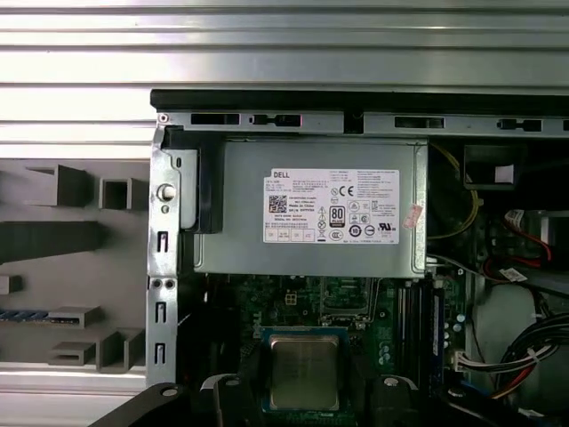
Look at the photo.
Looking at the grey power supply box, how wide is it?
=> 7.9 cm.
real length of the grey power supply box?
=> 11.5 cm.
